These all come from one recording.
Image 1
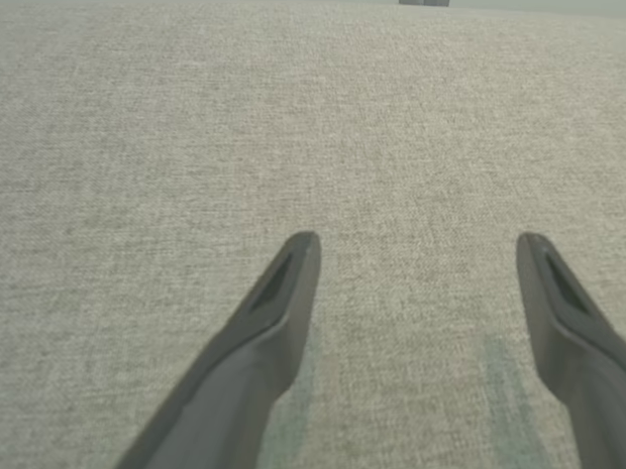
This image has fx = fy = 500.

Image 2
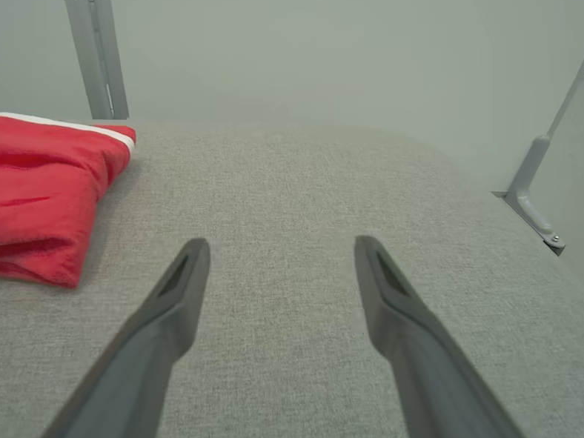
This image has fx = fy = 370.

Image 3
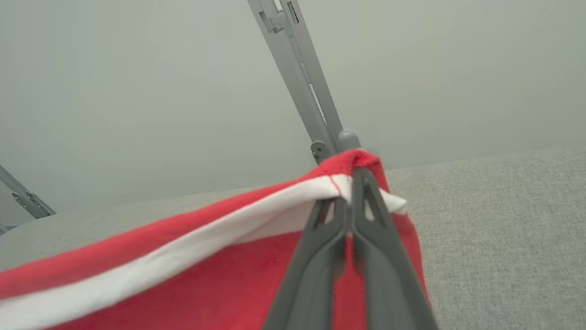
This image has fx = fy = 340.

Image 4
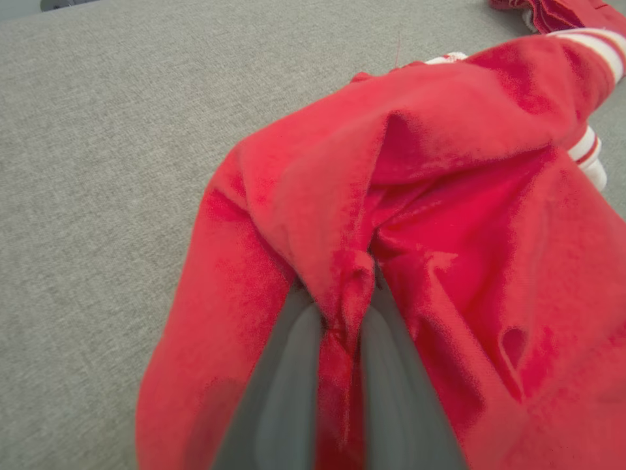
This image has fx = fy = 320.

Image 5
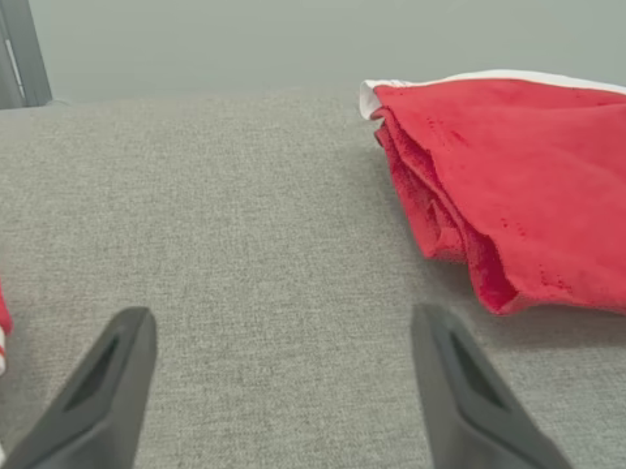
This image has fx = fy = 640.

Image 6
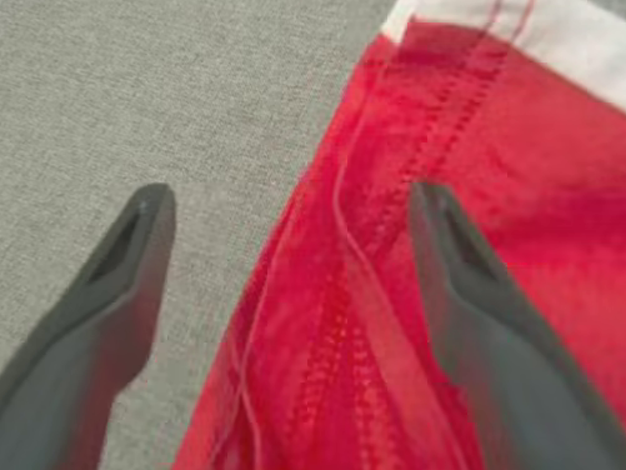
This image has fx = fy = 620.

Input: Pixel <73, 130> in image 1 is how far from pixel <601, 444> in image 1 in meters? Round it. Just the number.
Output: 0.17
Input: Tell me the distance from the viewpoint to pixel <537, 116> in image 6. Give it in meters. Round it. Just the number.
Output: 0.16
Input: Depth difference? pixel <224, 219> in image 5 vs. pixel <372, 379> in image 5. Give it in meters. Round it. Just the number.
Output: 0.07
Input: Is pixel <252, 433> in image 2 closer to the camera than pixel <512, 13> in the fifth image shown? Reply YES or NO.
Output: YES
